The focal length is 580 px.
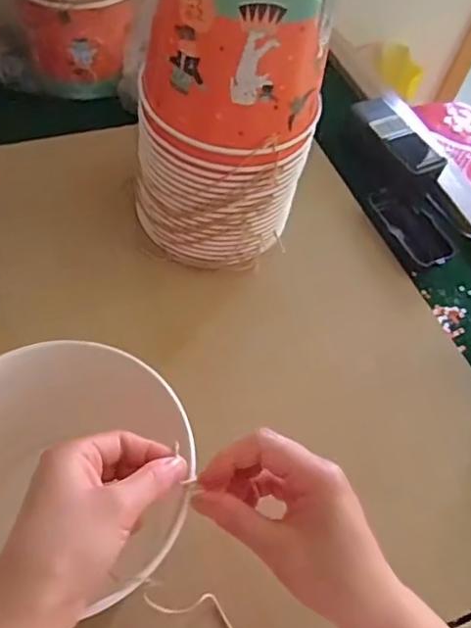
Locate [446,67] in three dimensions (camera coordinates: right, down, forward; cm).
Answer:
(48.0, -56.8, 136.8)

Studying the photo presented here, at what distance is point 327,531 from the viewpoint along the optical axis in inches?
12.22

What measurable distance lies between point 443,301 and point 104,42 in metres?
0.484

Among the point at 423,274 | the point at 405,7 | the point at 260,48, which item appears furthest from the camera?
the point at 405,7

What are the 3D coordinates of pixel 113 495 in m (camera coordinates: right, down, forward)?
(-0.060, 0.088, 0.278)

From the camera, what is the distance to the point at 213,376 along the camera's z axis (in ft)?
1.916

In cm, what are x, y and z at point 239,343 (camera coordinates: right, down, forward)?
(0.3, 2.9, 58.5)

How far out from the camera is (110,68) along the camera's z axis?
69.4cm

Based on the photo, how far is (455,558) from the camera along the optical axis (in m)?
0.483

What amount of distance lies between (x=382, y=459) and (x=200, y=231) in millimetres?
268

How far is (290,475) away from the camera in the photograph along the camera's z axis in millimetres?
321

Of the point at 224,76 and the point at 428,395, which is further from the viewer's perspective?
the point at 428,395

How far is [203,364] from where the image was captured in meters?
0.587

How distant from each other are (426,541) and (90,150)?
1.625 feet

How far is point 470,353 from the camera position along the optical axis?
0.607 meters

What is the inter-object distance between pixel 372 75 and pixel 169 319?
1.632ft

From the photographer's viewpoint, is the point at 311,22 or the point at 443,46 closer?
the point at 311,22

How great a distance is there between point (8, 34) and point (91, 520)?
635 mm

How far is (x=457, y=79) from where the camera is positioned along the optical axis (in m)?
1.419

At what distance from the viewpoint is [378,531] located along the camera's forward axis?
50.3 cm

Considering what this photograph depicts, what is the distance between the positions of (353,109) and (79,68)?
0.341 m

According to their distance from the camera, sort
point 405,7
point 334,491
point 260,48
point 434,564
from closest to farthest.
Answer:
point 334,491, point 260,48, point 434,564, point 405,7

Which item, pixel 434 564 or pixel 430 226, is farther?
pixel 430 226
